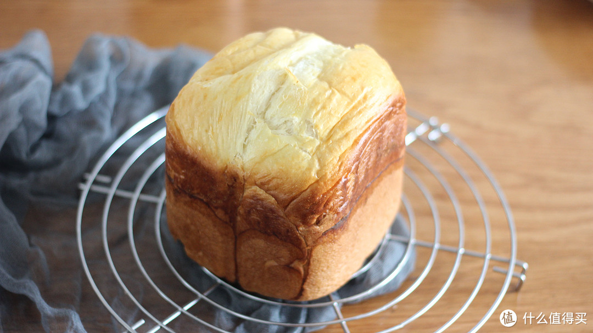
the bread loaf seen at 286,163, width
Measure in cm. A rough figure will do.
Maybe 15 cm.
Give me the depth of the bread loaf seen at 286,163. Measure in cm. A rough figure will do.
Its depth is about 42 cm.
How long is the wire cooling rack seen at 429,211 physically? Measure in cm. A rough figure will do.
Roughly 32 cm.
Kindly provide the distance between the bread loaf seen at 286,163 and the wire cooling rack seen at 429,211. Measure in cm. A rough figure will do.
About 19 cm apart.
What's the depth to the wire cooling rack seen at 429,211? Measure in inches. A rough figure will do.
22 in, roughly.
